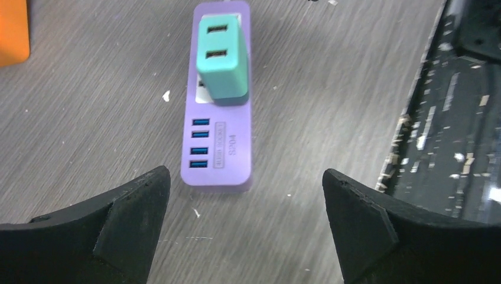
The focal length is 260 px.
If this picture were projected onto a screen, which side would the orange power strip be on for the audience in front: right or left?
left
Is the orange power strip in the direction the gripper goes when it moves right in the camera image?
no
Compared with the teal plug, does the orange power strip need the focus ring turned more toward infinity?
yes
